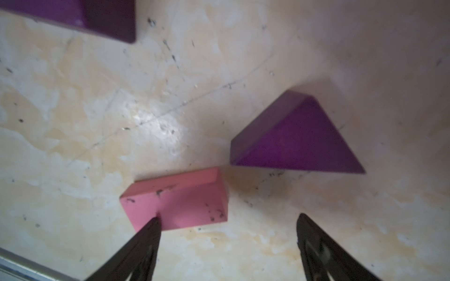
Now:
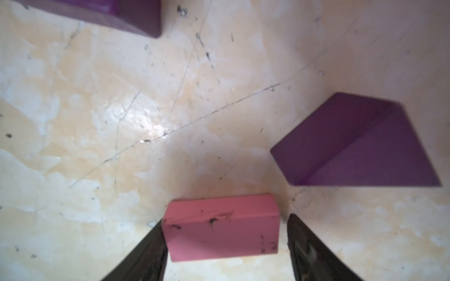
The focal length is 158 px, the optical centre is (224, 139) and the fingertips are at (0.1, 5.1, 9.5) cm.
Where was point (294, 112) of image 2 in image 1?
[250, 108]
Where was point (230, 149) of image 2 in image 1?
[197, 138]
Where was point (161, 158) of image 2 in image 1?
[139, 144]
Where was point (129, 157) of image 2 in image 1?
[113, 142]
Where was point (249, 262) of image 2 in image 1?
[220, 246]
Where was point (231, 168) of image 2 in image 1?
[198, 156]
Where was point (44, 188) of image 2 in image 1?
[46, 166]
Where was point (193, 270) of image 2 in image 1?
[169, 249]
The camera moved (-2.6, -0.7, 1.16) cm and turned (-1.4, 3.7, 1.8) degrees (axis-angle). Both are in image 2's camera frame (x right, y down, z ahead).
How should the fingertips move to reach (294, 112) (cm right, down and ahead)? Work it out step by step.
Match in image 1: (250, 108)
Lens distortion: small
Corrected for the turn = (250, 108) rotated by (1.4, -3.7, -1.8) degrees = (239, 104)
Shift in x = 239 - 294 = -55 px
Pixels from centre = 239 - 224 = 15 px
Depth = (focal length * move right - pixels from centre * move ahead) / shift = (158 * (-2.6) - 15 * 1.16) / (-55) = (-410.8 - 17.4) / (-55) = -428.2 / (-55) = 7.8 cm
Right of the camera = (x - centre x) * depth / focal length = (294 - 224) * 7.8 / 158 = 3.5 cm
Down from the camera = (y - centre y) * depth / focal length = (112 - 139) * 7.8 / 158 = -1.3 cm
From the fingertips = (right, down, depth) - fingertips = (3.5, -1.3, 7.8) - (0.1, 5.1, 9.5) = (3.4, -6.4, -1.7) cm
Between the fingers? no
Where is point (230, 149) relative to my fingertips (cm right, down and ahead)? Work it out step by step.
Match in image 1: (197, 138)
Lens distortion: small
Corrected for the turn = (197, 138) rotated by (1.4, -3.7, -1.8) degrees = (186, 135)
Shift in x = 186 - 230 = -44 px
Pixels from centre = 186 - 224 = -38 px
Depth = (focal length * move right - pixels from centre * move ahead) / shift = (158 * (-2.6) - (-38) * 1.16) / (-44) = (-410.8 - (-44.08)) / (-44) = -366.72 / (-44) = 8.3 cm
Right of the camera = (x - centre x) * depth / focal length = (230 - 224) * 8.3 / 158 = 0.3 cm
Down from the camera = (y - centre y) * depth / focal length = (149 - 139) * 8.3 / 158 = 0.5 cm
From the fingertips = (right, down, depth) - fingertips = (0.3, 0.5, 8.3) - (0.1, 5.1, 9.5) = (0.2, -4.6, -1.2) cm
Between the fingers? no
